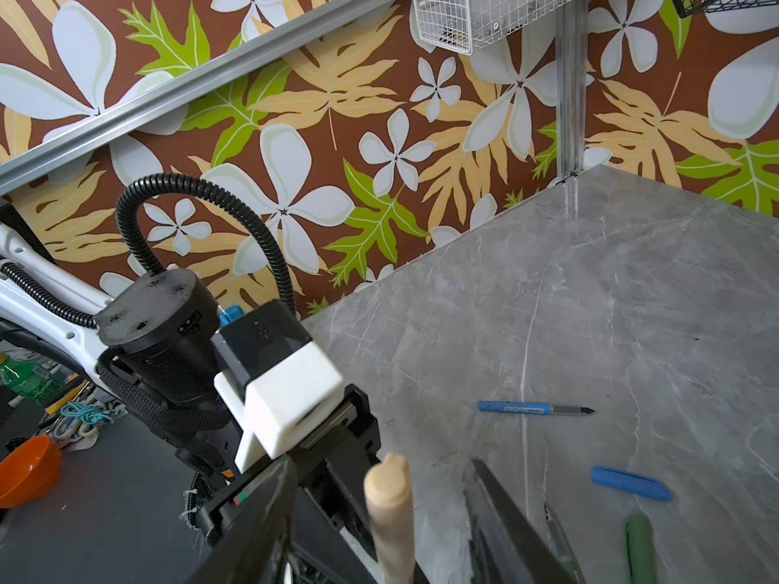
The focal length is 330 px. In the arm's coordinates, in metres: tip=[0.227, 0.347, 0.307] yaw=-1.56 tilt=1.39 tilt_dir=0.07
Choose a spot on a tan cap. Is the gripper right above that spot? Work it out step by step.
Tan cap: at (389, 508)
Where the gripper would land: (372, 480)
Gap right in the picture: about 0.006 m
Gap up in the picture: about -0.009 m
Picture right, in the arm's axes = (cos(yaw), sin(yaw)) = (cos(-1.56), sin(-1.56)) = (0.011, -1.000)
Picture up, in the arm's axes = (-sin(yaw), cos(yaw)) = (1.000, 0.011)
Move = gap right * picture right + gap up * picture up = 0.006 * (0.011, -1.000) + (-0.009) * (1.000, 0.011) = (-0.009, -0.006) m
Target = tip + move = (0.227, 0.347) + (-0.009, -0.006) = (0.218, 0.341) m
Distance to move = sqrt((-0.009)^2 + (-0.006)^2) = 0.011 m
Lined up (within 0.02 m)? 0.011 < 0.02, so yes
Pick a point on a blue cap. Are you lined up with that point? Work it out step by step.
Blue cap: at (632, 484)
Where the gripper would land: (372, 480)
Gap right in the picture: about 0.151 m
Gap up in the picture: about 0.091 m
Picture right, in the arm's axes = (cos(yaw), sin(yaw)) = (cos(-1.56), sin(-1.56)) = (0.011, -1.000)
Picture up, in the arm's axes = (-sin(yaw), cos(yaw)) = (1.000, 0.011)
Move = gap right * picture right + gap up * picture up = 0.151 * (0.011, -1.000) + 0.091 * (1.000, 0.011) = (0.093, -0.150) m
Target = tip + move = (0.227, 0.347) + (0.093, -0.150) = (0.320, 0.197) m
Distance to move = sqrt(0.093^2 + (-0.150)^2) = 0.176 m
Lined up (within 0.02 m)? 0.176 >= 0.02, so no
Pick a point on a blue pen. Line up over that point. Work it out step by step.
Blue pen: at (534, 407)
Where the gripper would land: (372, 480)
Gap right in the picture: about 0.098 m
Gap up in the picture: about 0.179 m
Picture right, in the arm's axes = (cos(yaw), sin(yaw)) = (cos(-1.56), sin(-1.56)) = (0.011, -1.000)
Picture up, in the arm's axes = (-sin(yaw), cos(yaw)) = (1.000, 0.011)
Move = gap right * picture right + gap up * picture up = 0.098 * (0.011, -1.000) + 0.179 * (1.000, 0.011) = (0.180, -0.096) m
Target = tip + move = (0.227, 0.347) + (0.180, -0.096) = (0.407, 0.251) m
Distance to move = sqrt(0.180^2 + (-0.096)^2) = 0.204 m
Lined up already (within 0.02 m)? 0.204 >= 0.02, so no
